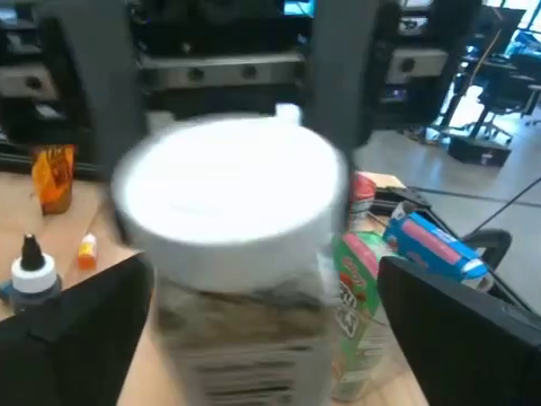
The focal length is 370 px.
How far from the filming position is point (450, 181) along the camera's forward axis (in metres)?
3.432

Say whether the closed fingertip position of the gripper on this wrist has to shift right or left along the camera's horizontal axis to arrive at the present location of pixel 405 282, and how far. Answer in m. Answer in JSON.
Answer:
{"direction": "right", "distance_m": 0.035}

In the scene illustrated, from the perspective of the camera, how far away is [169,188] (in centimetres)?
6.9

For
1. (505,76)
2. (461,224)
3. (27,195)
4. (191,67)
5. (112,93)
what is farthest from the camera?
(505,76)

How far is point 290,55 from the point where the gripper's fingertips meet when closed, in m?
0.083

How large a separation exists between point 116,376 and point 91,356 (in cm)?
1.8

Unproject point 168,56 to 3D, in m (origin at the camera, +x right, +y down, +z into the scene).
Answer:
(-0.039, -0.056, 0.137)

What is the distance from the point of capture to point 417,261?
33.0 cm

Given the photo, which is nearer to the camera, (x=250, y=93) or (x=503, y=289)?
(x=250, y=93)

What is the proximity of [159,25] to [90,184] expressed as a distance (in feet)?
1.480

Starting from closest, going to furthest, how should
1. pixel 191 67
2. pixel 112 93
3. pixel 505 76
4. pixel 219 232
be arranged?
pixel 219 232, pixel 112 93, pixel 191 67, pixel 505 76

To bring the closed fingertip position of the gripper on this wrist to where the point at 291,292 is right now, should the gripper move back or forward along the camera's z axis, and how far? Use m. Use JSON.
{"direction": "back", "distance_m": 0.034}

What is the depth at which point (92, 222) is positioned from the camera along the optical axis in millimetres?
444

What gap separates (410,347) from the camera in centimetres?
9.9

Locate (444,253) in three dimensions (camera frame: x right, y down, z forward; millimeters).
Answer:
(143, 42, 314)

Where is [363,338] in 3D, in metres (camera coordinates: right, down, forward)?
(0.069, 0.103, 0.281)

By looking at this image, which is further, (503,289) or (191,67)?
(503,289)

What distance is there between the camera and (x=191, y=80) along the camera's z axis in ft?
0.460

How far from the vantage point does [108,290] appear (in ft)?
0.261

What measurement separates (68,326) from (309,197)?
1.99 inches

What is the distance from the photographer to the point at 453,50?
0.143 metres

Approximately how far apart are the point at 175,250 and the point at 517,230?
10.814 ft

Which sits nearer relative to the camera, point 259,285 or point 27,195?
point 259,285

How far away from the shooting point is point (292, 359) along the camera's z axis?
79 millimetres

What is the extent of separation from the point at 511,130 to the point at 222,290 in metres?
5.355

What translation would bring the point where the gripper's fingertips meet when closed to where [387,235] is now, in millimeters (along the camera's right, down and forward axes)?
(108, 11, 244)
